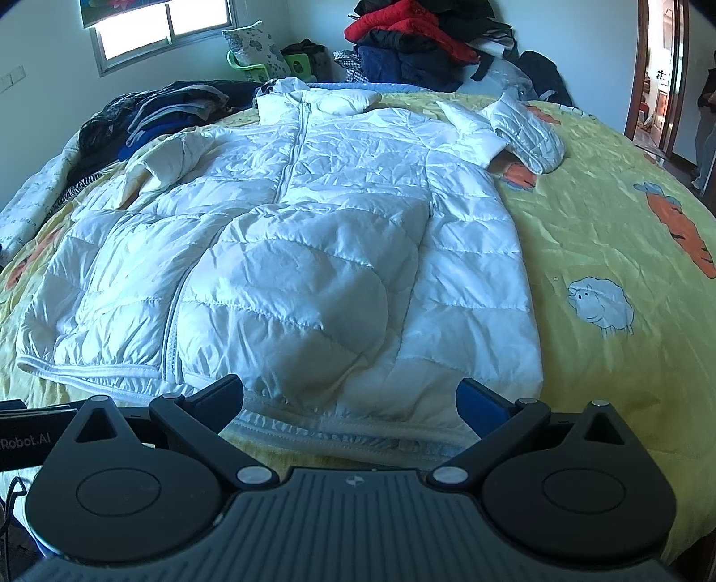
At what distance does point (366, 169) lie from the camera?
38.3 cm

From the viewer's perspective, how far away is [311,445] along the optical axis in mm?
168

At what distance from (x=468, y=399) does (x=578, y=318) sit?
0.176 m

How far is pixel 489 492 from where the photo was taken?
0.161ft

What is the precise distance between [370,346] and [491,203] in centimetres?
20.6

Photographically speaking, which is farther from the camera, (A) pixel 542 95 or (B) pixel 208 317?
(A) pixel 542 95

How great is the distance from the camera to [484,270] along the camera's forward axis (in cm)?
24.1

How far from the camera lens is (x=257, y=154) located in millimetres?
469

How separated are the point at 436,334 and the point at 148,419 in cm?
17.2

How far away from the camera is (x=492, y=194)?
0.324 m

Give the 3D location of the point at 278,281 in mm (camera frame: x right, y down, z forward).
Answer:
(-42, -10, 189)

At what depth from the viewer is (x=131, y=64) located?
1.356 meters

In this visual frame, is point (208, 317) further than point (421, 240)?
No

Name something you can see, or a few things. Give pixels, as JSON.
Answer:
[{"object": "window", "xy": [165, 27]}, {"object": "doorway", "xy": [662, 72]}]

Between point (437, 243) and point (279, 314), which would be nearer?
point (279, 314)

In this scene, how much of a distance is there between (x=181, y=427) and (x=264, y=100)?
0.671 m

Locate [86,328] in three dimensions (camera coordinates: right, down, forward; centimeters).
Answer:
(-23.4, 2.5, 22.6)

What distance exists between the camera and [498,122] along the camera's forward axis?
1.213 feet
